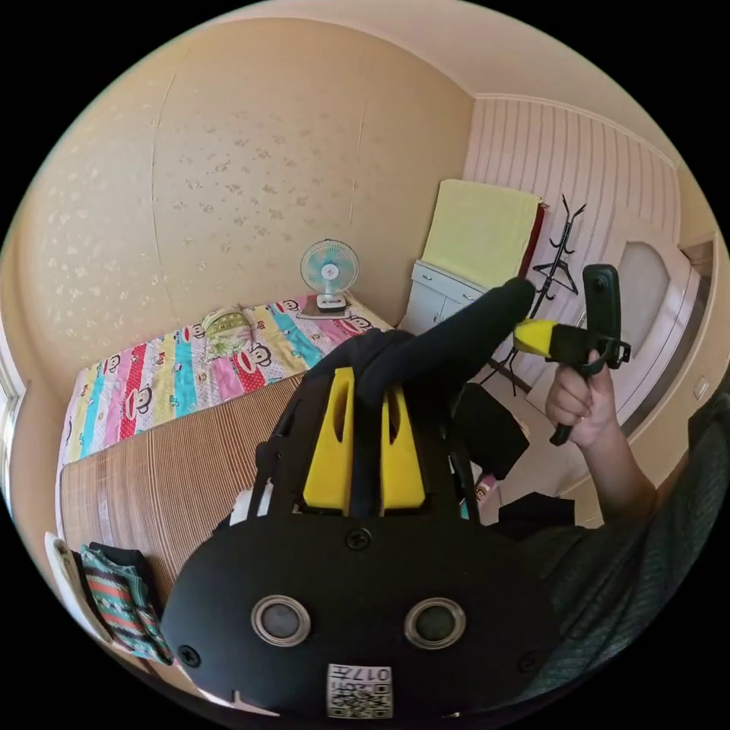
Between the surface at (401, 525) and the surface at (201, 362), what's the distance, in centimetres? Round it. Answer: 120 centimetres
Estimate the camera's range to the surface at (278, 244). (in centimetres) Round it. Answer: 115 centimetres
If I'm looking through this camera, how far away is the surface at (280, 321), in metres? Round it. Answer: 1.25 metres
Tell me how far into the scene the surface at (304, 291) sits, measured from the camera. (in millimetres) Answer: 1466 millimetres
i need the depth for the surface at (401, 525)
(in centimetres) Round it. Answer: 5 centimetres
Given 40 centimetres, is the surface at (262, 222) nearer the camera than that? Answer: no
